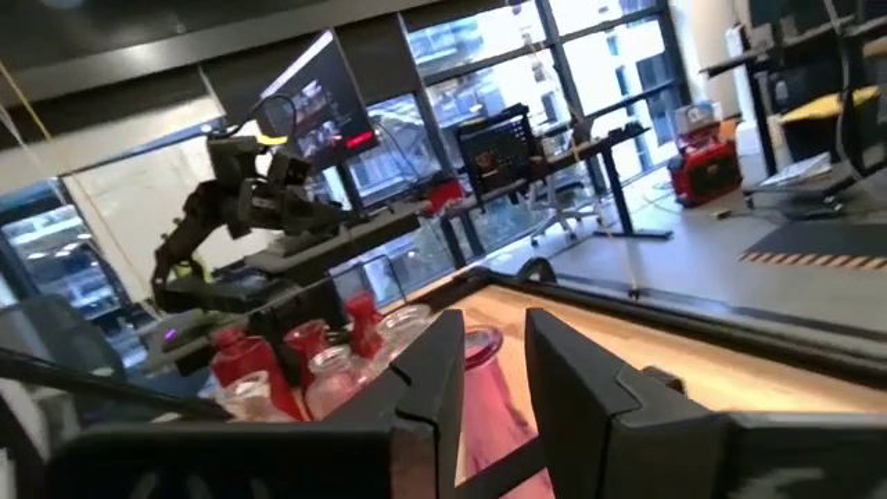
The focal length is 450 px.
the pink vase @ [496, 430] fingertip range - 9 centimetres
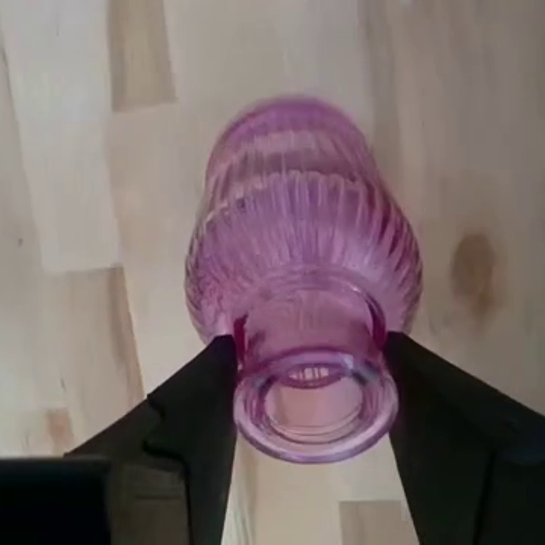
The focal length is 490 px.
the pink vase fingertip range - 2 centimetres
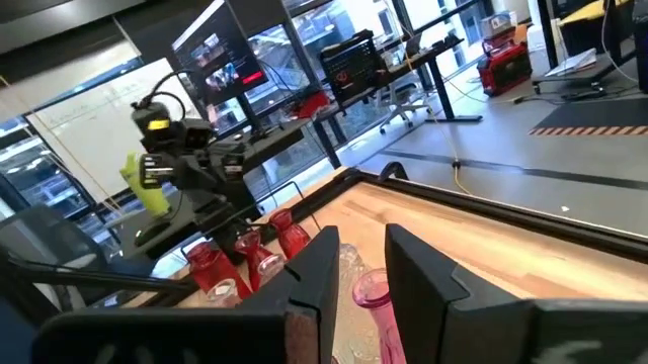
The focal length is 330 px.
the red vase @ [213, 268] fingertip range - 40 centimetres
